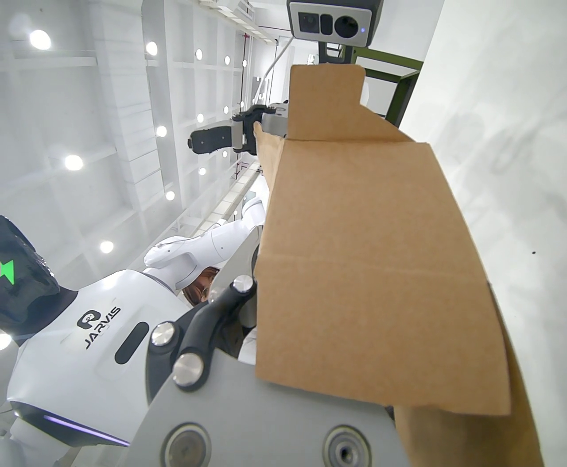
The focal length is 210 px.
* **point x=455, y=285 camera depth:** 0.06 m
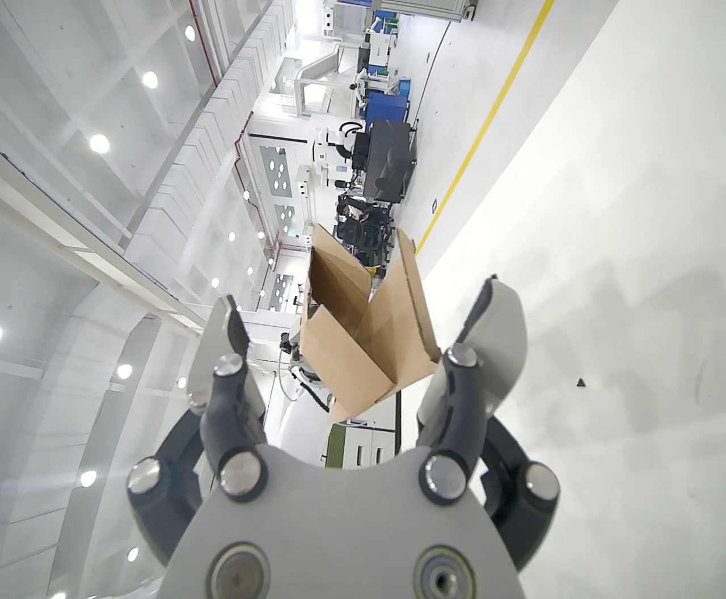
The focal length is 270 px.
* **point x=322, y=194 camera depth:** 6.90 m
